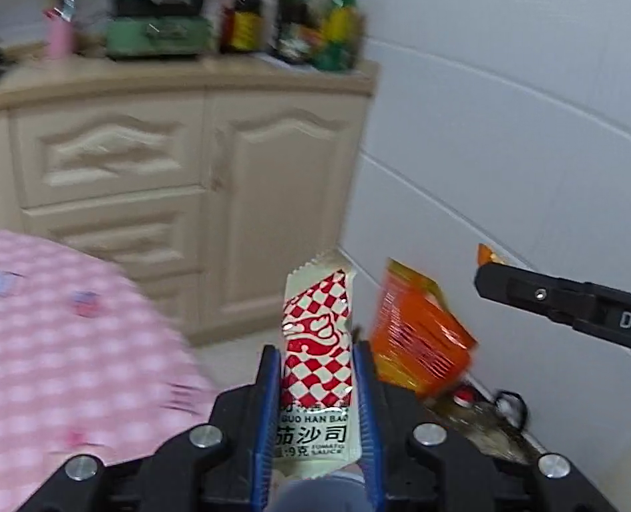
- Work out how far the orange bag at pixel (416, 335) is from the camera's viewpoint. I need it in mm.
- 892 millimeters or so.
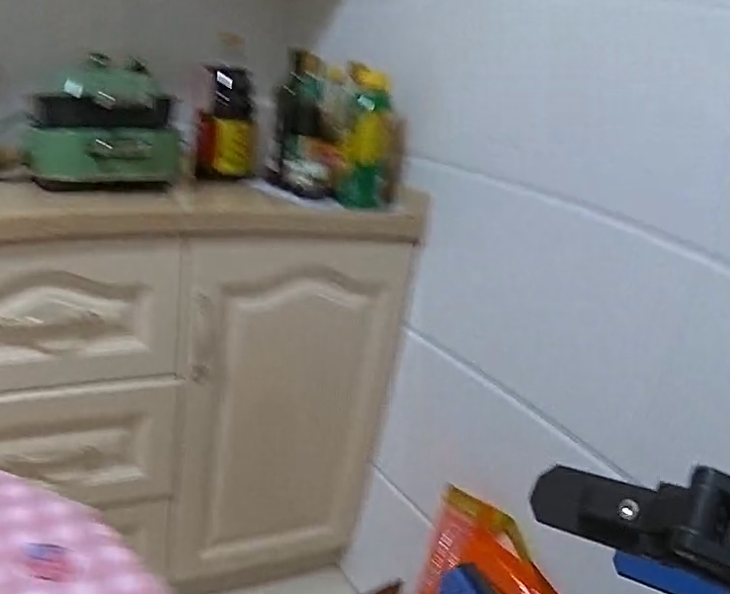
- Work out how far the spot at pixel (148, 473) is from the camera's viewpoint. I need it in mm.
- 910 millimeters or so.
